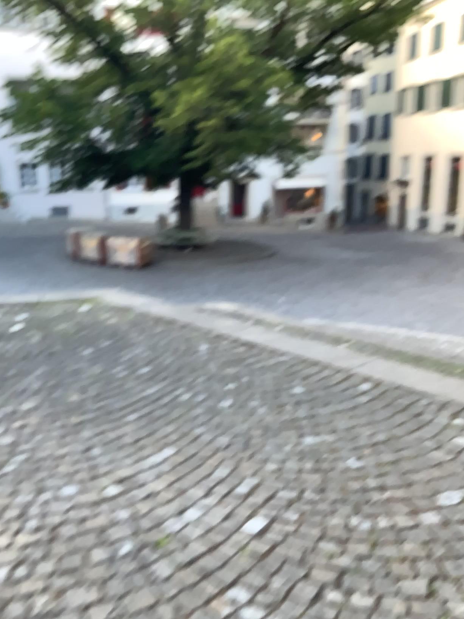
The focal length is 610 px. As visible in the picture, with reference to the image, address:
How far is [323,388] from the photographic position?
3.59 m

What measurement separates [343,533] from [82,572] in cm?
90

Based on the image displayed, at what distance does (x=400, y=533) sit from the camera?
215 centimetres

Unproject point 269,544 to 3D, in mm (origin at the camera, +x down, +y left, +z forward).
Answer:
(813, -131, 2104)

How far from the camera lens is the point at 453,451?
2779 millimetres

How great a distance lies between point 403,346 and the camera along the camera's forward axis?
13.9 feet

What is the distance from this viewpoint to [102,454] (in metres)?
2.86

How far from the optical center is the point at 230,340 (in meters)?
4.56

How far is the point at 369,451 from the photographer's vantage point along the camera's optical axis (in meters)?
2.80

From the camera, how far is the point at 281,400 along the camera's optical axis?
11.3ft

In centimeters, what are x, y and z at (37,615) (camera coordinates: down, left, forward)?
(90, 57, 178)

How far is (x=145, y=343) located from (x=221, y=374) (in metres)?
0.87

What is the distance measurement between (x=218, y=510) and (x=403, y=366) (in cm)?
199

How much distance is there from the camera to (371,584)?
189cm

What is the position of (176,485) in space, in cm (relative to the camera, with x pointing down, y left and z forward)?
(74, 23, 255)

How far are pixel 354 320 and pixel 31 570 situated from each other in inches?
124

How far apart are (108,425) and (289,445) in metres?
0.96
